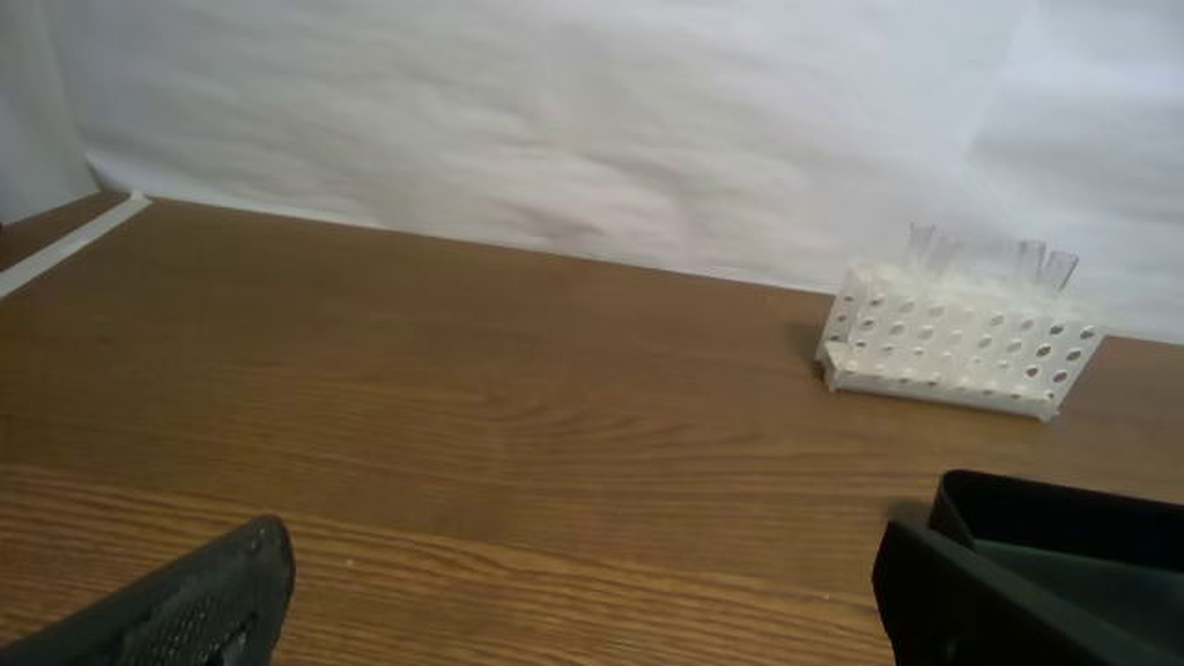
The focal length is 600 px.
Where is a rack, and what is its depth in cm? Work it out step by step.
Pixel: (955, 341)
Endpoints: (951, 401), (969, 282)
Span in the image = √((969 - 951)² + (401 - 282)²) = 120 px
Real span ≈ 9.3 cm
Distance from the camera = focal length × real span / span in the image = 600 × 9.3 / 120 = 46.5 cm
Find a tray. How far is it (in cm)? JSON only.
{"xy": [1092, 533], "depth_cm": 33.4}
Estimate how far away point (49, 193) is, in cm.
60.7
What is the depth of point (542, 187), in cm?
60.5
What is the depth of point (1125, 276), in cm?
59.5
